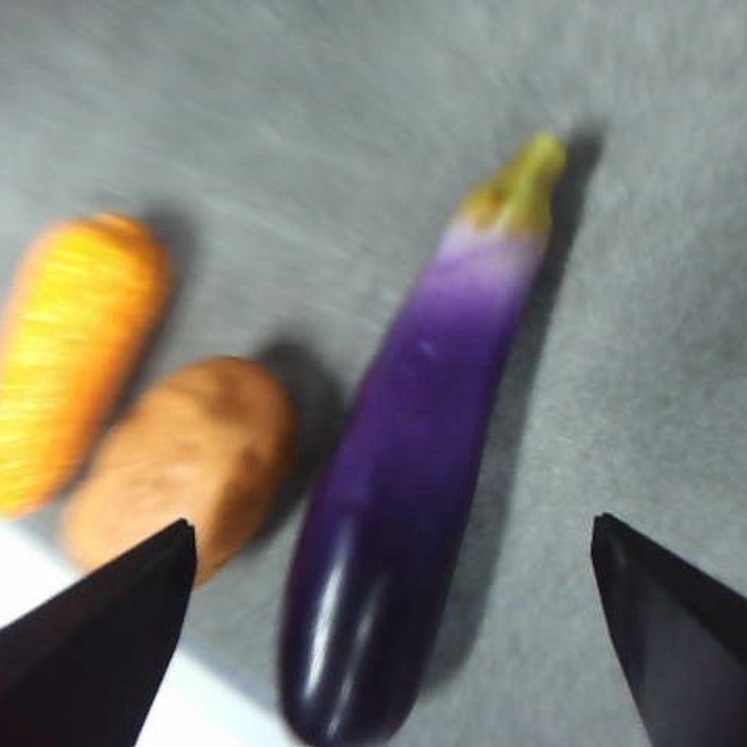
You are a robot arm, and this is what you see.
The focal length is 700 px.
How much farther forward along the gripper's axis is the eggplant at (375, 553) than the fingertips in mm? Answer in JSON. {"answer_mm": 57}
How far does the eggplant sit to either side of the jaws in mm? Answer in JSON. Positive means right. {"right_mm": -6}
Which way in the onboard image, up or down, gets the tool pointing at the eggplant? Answer in JSON. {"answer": "down"}
